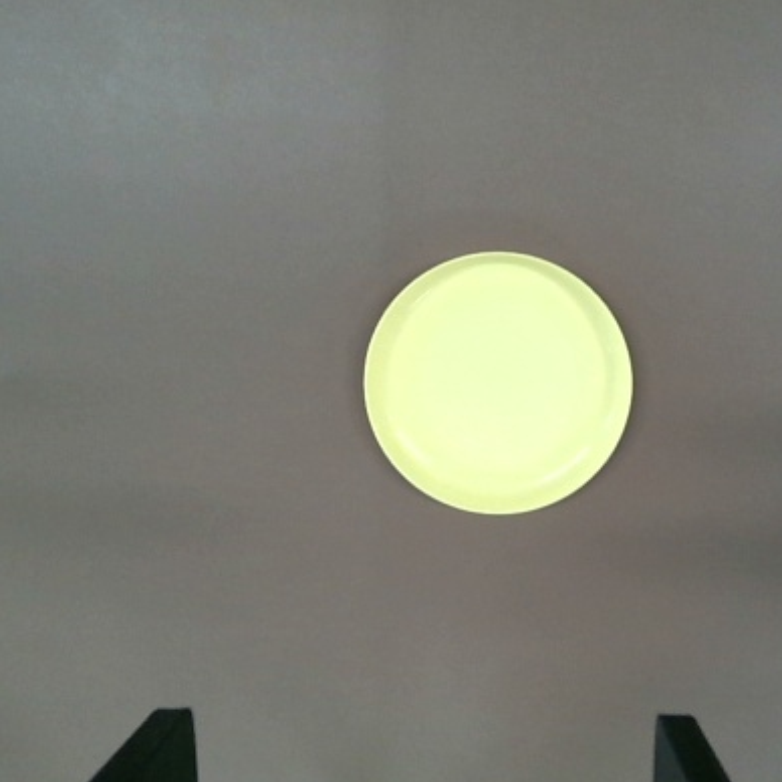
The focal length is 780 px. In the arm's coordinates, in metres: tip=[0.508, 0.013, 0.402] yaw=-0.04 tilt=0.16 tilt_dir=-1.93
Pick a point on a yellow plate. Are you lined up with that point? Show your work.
Yellow plate: at (500, 367)
Where the gripper would land: (492, 382)
Error right in the picture: about 0.007 m
Error up in the picture: about 0.010 m
Picture right, in the arm's axes = (cos(yaw), sin(yaw)) = (cos(-0.04), sin(-0.04)) = (0.999, -0.040)
Picture up, in the arm's axes = (-sin(yaw), cos(yaw)) = (0.040, 0.999)
Move = error right * picture right + error up * picture up = 0.007 * (0.999, -0.040) + 0.010 * (0.040, 0.999) = (0.007, 0.010) m
Goal = tip + move = (0.508, 0.013) + (0.007, 0.010) = (0.515, 0.023) m
Length of the move = sqrt(0.007^2 + 0.010^2) = 0.012 m
Lined up (within 0.02 m)? 0.012 < 0.02, so yes
